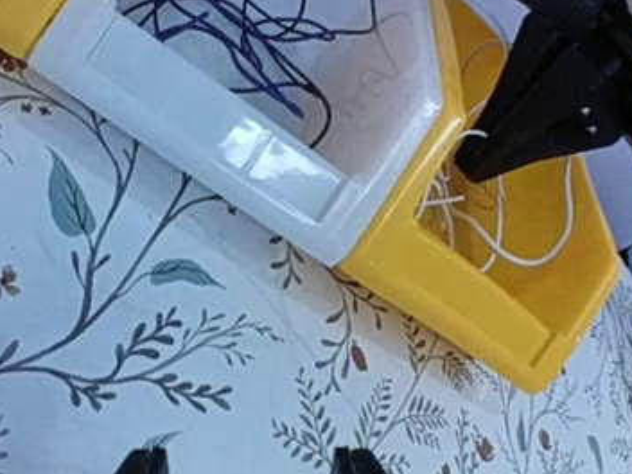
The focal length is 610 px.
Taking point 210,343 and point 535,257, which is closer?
point 210,343

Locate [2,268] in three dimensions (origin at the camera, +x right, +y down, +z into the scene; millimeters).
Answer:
(-87, 10, 156)

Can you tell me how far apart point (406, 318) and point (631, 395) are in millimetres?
241

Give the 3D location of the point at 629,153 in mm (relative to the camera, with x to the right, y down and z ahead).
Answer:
(305, -73, 540)

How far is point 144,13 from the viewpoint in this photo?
0.782 ft

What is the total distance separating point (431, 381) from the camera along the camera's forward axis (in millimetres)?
257

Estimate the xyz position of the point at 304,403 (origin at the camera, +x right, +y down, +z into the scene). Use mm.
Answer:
(-3, 57, 206)

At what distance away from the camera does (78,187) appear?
18.6 centimetres

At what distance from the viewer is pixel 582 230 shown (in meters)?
0.27

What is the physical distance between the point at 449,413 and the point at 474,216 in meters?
0.11

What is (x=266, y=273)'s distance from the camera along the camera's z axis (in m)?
0.22

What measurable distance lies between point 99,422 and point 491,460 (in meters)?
0.18

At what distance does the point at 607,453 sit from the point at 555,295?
14.3 cm

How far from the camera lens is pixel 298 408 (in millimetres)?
203

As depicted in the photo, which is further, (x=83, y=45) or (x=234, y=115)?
(x=234, y=115)

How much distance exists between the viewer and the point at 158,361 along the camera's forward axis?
0.18 metres

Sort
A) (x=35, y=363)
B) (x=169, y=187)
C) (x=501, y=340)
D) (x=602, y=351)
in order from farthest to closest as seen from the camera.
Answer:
(x=602, y=351), (x=501, y=340), (x=169, y=187), (x=35, y=363)

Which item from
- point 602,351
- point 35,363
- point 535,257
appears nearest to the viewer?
point 35,363

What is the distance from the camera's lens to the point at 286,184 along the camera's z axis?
0.20m

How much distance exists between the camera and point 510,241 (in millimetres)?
307

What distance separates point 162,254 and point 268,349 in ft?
0.16

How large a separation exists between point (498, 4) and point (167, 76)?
426 mm

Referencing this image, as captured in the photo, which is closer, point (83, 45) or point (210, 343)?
point (83, 45)
